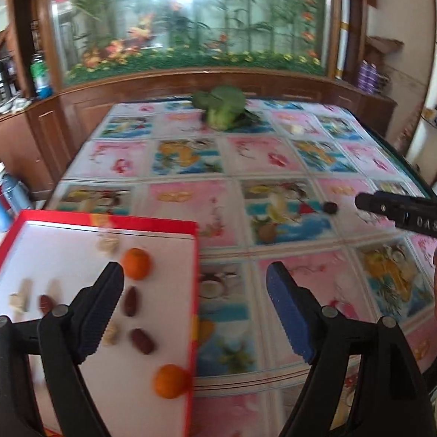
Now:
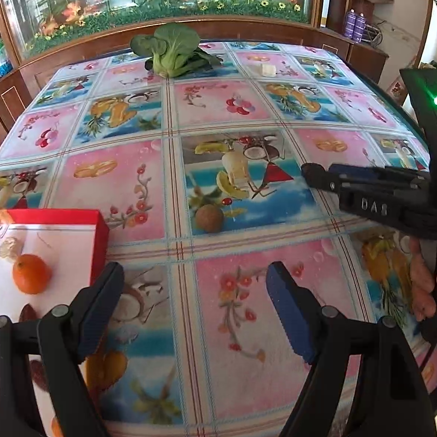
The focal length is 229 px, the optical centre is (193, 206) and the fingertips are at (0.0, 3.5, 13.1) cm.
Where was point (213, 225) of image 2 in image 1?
[269, 239]
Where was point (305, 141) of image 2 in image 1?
[325, 187]
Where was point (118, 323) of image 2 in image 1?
[206, 299]
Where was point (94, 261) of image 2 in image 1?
[194, 257]
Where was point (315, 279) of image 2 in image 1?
[333, 274]
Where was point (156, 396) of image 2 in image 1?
[235, 349]
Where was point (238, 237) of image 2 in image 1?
[285, 246]
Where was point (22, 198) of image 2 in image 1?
[108, 210]
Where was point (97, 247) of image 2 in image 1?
[195, 248]
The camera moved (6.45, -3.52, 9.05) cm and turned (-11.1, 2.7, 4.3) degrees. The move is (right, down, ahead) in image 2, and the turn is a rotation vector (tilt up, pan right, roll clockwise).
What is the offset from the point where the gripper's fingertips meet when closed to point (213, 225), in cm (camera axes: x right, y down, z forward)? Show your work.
Match in image 1: (269, 239)
Lens distortion: too large to triangulate
Depth by eye ≈ 17.6 cm
Right of the camera = (x − centre x) × depth / focal length = (213 − 193) × 17.6 / 229 = 1.5 cm
Down from the camera = (y − centre y) × depth / focal length = (225 − 206) × 17.6 / 229 = 1.5 cm
From the fingertips = (right, down, depth) − fingertips = (1.5, 1.5, 17.6) − (0.0, 3.5, 13.1) = (1.5, -2.0, 4.5) cm
Between the fingers? no
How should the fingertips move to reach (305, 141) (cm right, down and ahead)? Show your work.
Match in image 1: (325, 187)
Lens distortion: too large to triangulate
Depth by eye ≈ 24.9 cm
Right of the camera ≈ 13.8 cm
Down from the camera ≈ -8.1 cm
From the fingertips = (right, down, depth) − fingertips = (13.8, -8.1, 24.9) − (0.0, 3.5, 13.1) = (13.8, -11.6, 11.8) cm
Between the fingers? no
